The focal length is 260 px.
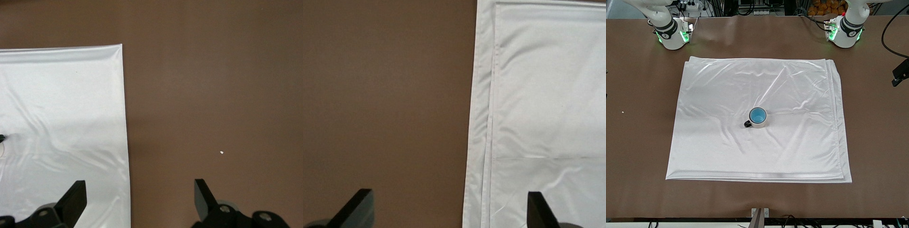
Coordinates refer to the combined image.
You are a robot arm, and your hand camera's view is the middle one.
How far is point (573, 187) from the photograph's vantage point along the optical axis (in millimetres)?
610

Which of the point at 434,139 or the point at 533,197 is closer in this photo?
the point at 533,197

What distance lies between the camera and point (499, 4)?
58.4 cm

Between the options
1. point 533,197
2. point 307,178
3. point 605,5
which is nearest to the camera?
point 533,197

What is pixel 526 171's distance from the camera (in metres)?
0.610

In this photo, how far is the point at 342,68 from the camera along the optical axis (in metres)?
0.607

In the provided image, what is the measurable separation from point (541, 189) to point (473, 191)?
0.159 metres

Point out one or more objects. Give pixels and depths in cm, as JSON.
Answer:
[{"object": "cloth", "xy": [573, 74], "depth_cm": 59.3}]

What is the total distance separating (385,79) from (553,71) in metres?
0.388

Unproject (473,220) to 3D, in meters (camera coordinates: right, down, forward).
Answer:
(0.046, 0.249, 0.620)

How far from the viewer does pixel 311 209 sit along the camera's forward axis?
24.79 inches

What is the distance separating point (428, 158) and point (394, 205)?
0.137m

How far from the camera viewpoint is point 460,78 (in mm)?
602

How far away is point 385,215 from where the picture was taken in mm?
627

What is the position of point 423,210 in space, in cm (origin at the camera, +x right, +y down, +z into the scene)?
(-7.3, 22.5, 62.4)

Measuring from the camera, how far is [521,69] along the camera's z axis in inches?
23.43

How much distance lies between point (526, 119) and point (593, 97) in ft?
0.540

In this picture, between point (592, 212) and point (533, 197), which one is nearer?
point (533, 197)
